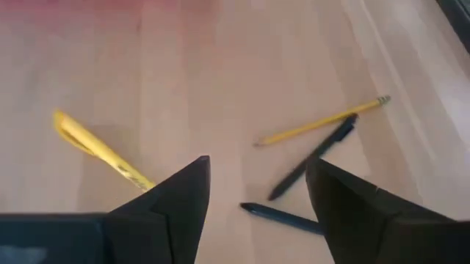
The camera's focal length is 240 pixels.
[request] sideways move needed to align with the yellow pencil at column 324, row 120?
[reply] right 8.9 cm
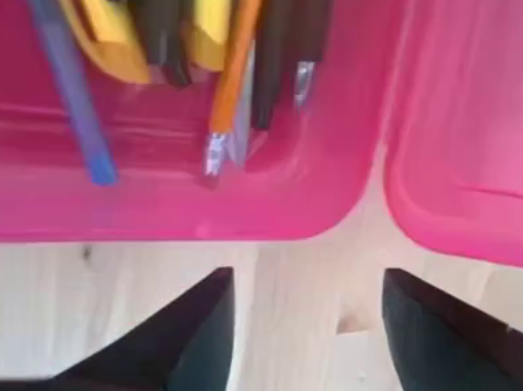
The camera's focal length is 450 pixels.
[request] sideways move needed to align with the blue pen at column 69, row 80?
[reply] left 6.2 cm
